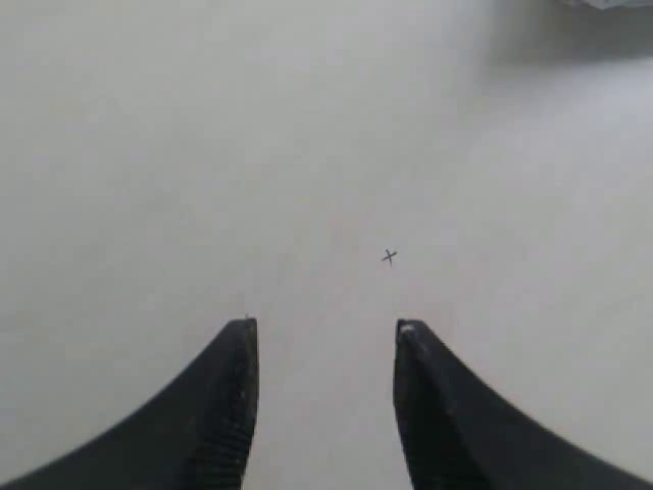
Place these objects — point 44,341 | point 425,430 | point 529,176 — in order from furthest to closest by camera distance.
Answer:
point 529,176
point 44,341
point 425,430

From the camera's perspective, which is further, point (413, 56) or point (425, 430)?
point (413, 56)

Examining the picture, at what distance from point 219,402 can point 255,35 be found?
0.848 feet

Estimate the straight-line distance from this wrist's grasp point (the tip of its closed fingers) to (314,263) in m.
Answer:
0.165

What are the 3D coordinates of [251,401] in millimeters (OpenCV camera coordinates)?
(-16, 39, 109)

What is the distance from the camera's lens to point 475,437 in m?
0.071

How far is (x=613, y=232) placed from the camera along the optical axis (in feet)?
1.068

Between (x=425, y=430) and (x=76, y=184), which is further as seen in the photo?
(x=76, y=184)

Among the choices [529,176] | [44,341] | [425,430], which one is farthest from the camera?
[529,176]

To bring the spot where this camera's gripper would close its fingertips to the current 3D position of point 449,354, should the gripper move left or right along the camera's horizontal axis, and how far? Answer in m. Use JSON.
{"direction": "right", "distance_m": 0.023}

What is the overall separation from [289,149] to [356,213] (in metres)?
0.054

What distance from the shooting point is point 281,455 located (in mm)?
265

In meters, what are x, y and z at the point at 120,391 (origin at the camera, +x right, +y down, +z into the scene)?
(-0.102, 0.085, 0.255)

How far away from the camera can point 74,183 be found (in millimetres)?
266

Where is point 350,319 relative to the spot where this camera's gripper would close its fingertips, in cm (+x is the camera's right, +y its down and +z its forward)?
(1.3, 2.3, 16.4)

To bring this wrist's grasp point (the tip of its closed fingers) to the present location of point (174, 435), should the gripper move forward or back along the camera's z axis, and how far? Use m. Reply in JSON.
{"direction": "back", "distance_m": 0.049}

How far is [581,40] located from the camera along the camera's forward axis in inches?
13.51

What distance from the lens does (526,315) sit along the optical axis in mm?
305

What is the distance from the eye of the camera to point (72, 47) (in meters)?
0.277

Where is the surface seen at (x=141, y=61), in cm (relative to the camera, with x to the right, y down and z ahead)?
(-10.2, -9.0, 28.3)

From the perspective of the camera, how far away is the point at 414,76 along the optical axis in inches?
12.39

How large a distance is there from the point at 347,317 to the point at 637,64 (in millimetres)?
268

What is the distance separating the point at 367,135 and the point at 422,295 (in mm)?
101

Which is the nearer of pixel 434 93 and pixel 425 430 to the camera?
pixel 425 430

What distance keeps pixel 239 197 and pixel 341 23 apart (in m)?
0.126

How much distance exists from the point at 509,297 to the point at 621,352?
80mm

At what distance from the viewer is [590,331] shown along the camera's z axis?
1.021ft
